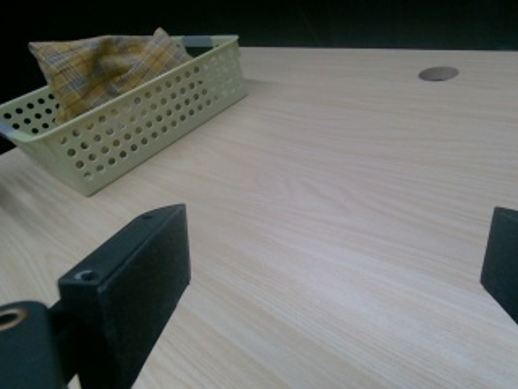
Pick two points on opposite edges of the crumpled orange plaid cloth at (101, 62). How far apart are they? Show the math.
Actual size: about 15.2 cm
Opposite edges: (47, 82), (170, 38)
Apparent size = sqrt((170 - 47)^2 + (82 - 38)^2) = 131 px
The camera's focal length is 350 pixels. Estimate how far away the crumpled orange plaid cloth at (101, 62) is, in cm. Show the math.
Distance from the camera = focal length * actual size / apparent size = 350 * 15.2 / 131 = 40.6 cm
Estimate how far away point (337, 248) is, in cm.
25.8
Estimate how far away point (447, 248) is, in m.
0.237
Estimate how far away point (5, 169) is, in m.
0.523
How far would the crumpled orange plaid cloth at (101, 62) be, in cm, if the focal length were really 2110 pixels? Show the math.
Distance from the camera = focal length * actual size / apparent size = 2110 * 15.2 / 131 = 244.8 cm
